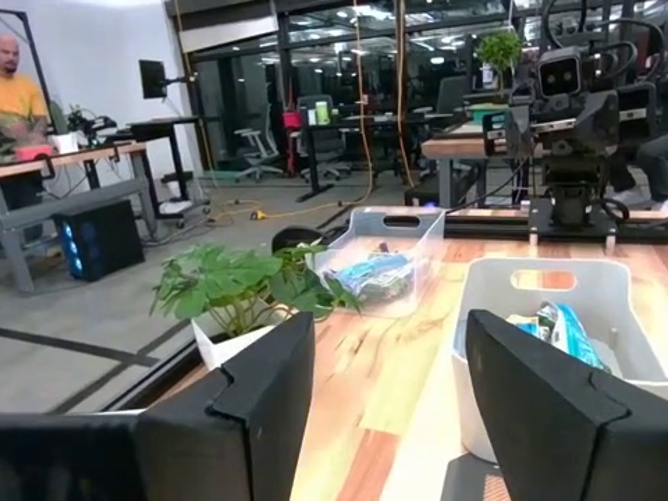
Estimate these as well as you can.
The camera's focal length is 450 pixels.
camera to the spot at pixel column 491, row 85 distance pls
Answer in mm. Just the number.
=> 3233
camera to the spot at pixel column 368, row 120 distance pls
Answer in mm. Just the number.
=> 4289
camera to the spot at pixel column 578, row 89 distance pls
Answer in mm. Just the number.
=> 514
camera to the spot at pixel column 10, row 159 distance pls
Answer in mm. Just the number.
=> 3197
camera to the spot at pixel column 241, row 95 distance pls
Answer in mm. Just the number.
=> 5151
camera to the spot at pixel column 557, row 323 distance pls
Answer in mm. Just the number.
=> 369
